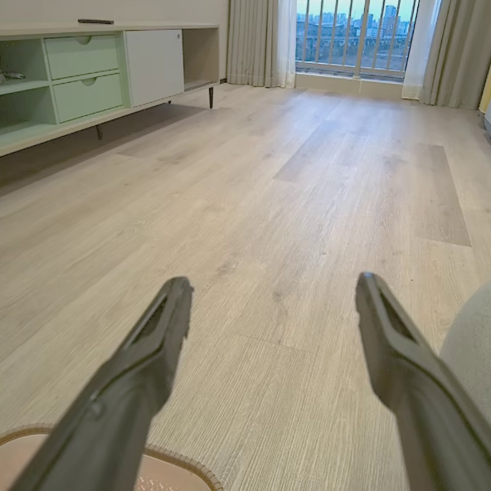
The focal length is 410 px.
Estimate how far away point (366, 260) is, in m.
1.135
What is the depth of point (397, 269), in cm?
110.5
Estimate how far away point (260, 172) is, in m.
1.725
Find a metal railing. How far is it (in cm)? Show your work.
Position in the image: (353, 41)
Edge pixels: (297, 18), (413, 24)
Span in the image = √((413 - 297)² + (24 - 18)²) = 116 px
Actual span ≈ 101.4 cm
Distance from the camera = focal length · actual span / span in the image = 410 · 101.4 / 116 = 358.4 cm
